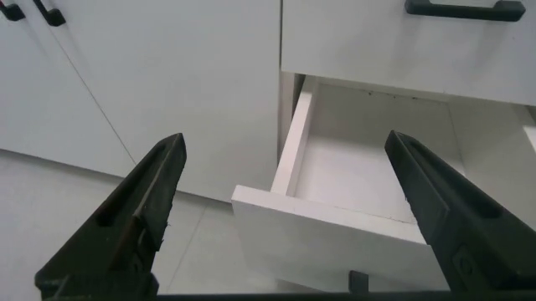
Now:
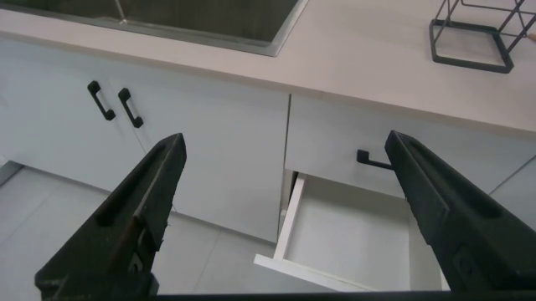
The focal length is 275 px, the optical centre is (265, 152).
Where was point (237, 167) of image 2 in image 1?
[210, 82]
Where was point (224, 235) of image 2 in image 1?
[211, 212]
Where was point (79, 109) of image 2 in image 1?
out of view
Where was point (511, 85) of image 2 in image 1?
out of view
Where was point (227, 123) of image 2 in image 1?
out of view
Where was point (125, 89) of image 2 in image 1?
out of view
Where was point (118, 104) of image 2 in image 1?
out of view
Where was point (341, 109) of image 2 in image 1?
out of view
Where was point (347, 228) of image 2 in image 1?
[378, 173]
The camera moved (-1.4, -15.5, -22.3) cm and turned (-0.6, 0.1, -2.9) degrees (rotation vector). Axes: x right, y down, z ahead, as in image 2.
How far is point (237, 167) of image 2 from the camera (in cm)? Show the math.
Same point in image 1: (210, 82)
Lens distortion: small
With the camera's turn undone = (210, 82) rotated by (0.6, -0.1, 2.9) degrees = (213, 76)
Parallax in y = 76 - 167 = -91 px
Pixels from centre = 76 - 152 = -76 px
Depth = (focal length * move down - pixels from centre * move ahead) / parallax = (275 * (-15.5) - (-76) * (-22.3)) / (-91) = (-4262.5 - 1694.8) / (-91) = -5957.3 / (-91) = 65.5 cm
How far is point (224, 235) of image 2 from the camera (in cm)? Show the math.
Same point in image 1: (211, 212)
Lens distortion: small
With the camera's turn undone = (211, 212) rotated by (0.6, -0.1, 2.9) degrees = (208, 206)
Parallax in y = 206 - 235 = -29 px
Pixels from centre = 206 - 152 = 54 px
Depth = (focal length * move down - pixels from centre * move ahead) / parallax = (275 * (-15.5) - 54 * (-22.3)) / (-29) = (-4262.5 - (-1204.2)) / (-29) = -3058.3 / (-29) = 105.5 cm
